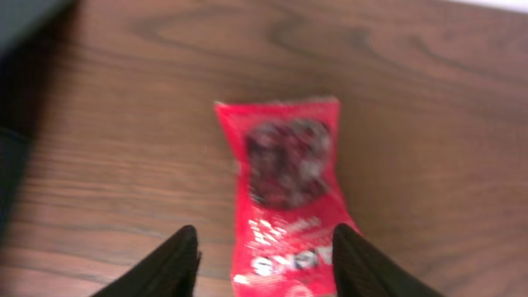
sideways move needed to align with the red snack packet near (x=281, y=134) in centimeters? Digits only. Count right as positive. +1.6
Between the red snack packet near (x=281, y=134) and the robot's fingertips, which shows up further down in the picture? the robot's fingertips
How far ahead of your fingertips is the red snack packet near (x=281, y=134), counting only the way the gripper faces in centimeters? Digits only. 13.5
